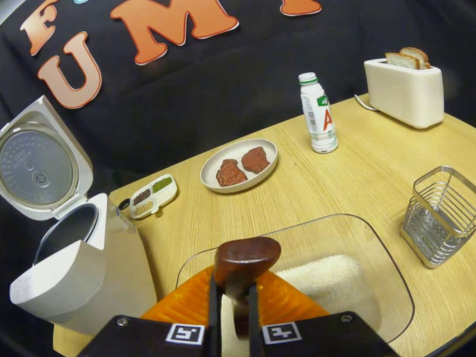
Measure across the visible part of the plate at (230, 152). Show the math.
True size ≈ 20.9 cm
Opposite edges: (200, 181), (277, 152)
Size in pixels = √((277 − 200)² + (181 − 152)²) = 82 px
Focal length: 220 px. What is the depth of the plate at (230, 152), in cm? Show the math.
Distance = focal length × true size / size in pixels = 220 × 20.9 / 82 = 56.1 cm
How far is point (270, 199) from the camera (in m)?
0.418
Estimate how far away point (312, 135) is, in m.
0.452
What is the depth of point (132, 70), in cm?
58.1
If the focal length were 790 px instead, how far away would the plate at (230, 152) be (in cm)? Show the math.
Distance = focal length × true size / size in pixels = 790 × 20.9 / 82 = 201.4 cm
